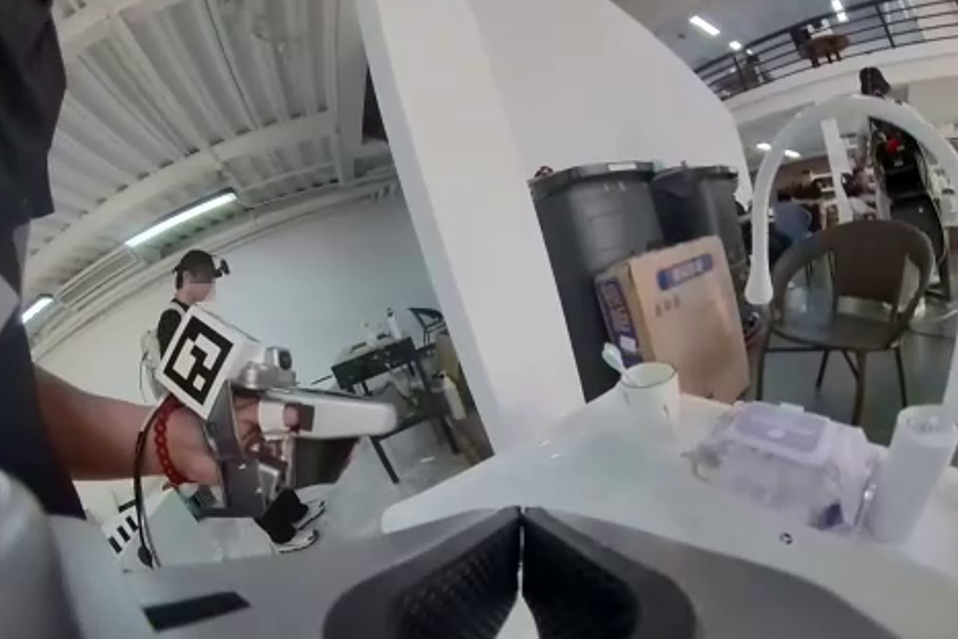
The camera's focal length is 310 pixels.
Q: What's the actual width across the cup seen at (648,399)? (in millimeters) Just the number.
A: 74
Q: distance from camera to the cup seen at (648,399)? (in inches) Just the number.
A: 15.1
